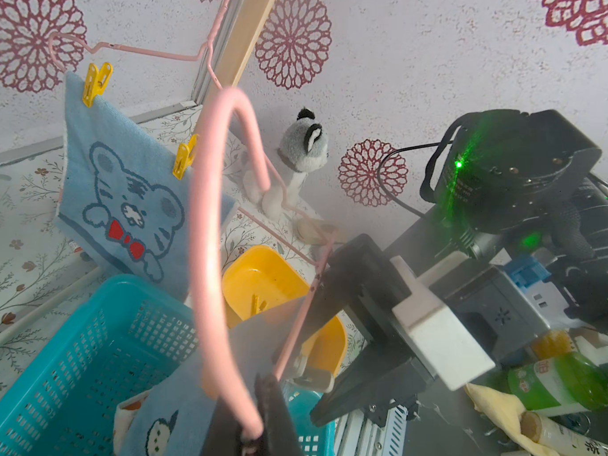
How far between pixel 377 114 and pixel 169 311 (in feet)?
2.033

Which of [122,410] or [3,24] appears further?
[3,24]

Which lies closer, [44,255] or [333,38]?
[44,255]

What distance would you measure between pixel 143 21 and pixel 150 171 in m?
0.418

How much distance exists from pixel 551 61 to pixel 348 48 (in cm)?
36.7

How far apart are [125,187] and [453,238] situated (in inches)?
14.71

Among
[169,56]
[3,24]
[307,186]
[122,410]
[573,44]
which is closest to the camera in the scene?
[122,410]

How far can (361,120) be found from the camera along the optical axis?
756 millimetres

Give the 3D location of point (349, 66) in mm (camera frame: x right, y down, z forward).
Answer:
(101, -353, 713)

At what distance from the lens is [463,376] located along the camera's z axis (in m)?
0.142

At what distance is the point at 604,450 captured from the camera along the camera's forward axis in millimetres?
760

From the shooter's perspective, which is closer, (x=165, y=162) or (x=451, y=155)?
(x=451, y=155)

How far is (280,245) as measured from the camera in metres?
0.681

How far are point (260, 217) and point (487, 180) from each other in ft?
1.742

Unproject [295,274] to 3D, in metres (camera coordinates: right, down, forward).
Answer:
(-0.023, 0.089, 0.602)

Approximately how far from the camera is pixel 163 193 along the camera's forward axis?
0.351m

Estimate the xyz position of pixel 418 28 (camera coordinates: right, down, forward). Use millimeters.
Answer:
(227, -380, 639)

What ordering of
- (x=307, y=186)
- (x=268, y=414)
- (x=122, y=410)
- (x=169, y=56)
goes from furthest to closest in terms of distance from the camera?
(x=307, y=186) → (x=169, y=56) → (x=122, y=410) → (x=268, y=414)

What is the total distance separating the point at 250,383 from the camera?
0.121m

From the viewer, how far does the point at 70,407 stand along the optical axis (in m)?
0.323

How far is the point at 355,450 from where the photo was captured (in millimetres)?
526

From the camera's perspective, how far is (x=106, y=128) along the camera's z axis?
1.063 ft

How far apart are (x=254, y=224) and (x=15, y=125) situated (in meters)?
0.477
